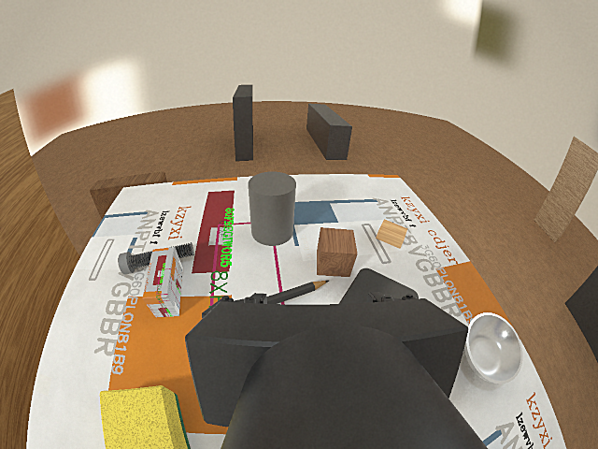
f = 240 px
What vertical jog, in the end effector's frame, puts the fingertips in line with pixel x=188, y=327? Roughly is fine.
Down: 4 cm
Before grasping, in my camera's picture, do I need to go up or down to point straight at the bolt?
Up
Estimate the left/right move needed to align the gripper with the bowl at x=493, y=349. Roughly is fine.
Right: 19 cm
Find: distance between gripper tips and the cylinder. Roughly is fine.
Around 12 cm
Is pixel x=188, y=327 still farther away than 2 cm along the line the tool tip is pointing?
Yes
